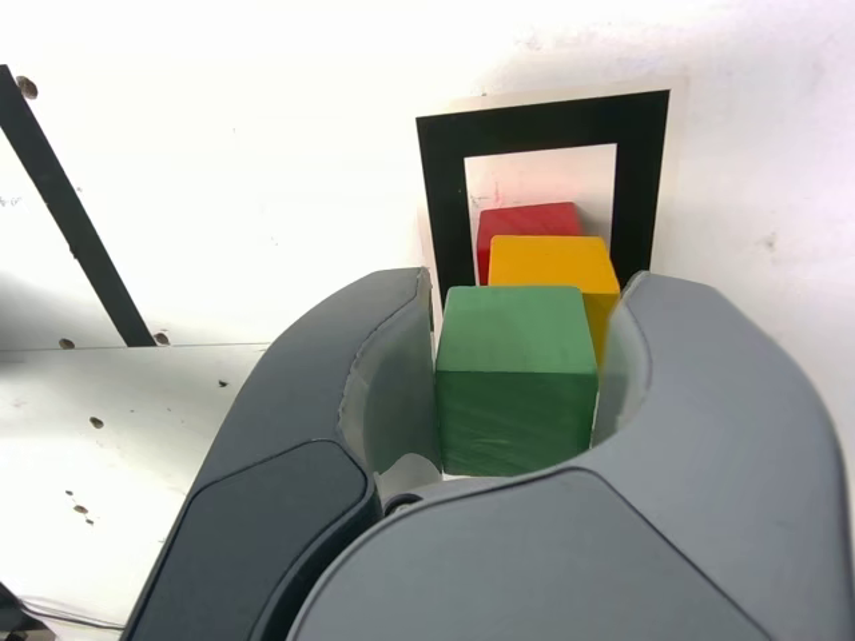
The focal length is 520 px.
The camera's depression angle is 55°.
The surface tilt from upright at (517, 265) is 3°.
